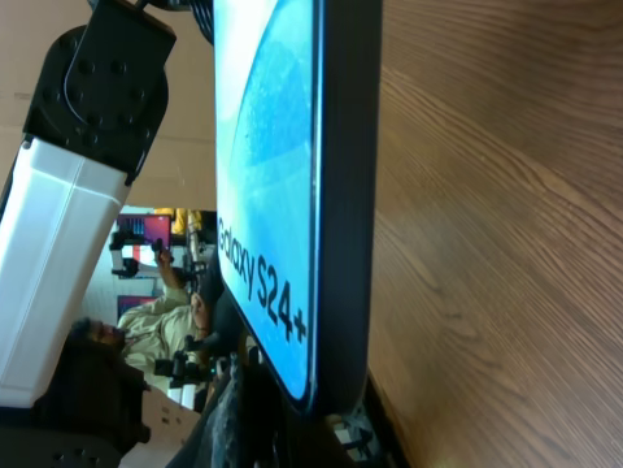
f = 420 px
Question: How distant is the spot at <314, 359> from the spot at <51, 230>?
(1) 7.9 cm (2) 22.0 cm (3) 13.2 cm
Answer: 2

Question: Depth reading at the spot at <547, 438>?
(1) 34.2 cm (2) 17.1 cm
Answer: 1

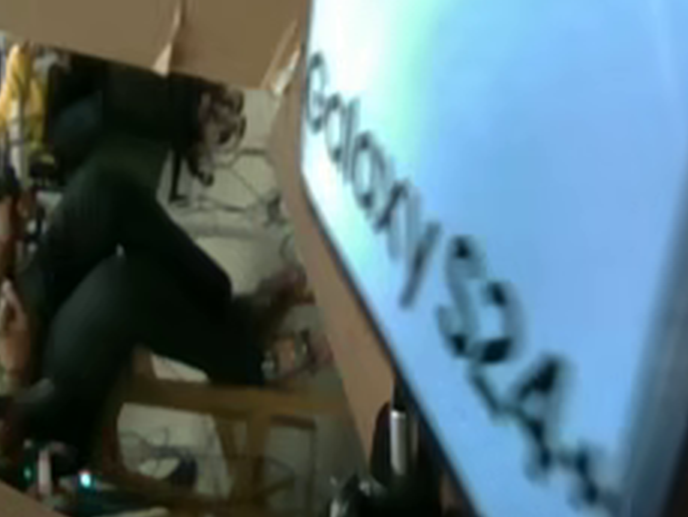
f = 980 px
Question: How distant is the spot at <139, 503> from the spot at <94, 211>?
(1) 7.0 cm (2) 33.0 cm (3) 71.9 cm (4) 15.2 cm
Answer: 3

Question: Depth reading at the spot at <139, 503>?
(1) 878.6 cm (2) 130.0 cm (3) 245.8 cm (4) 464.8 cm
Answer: 3

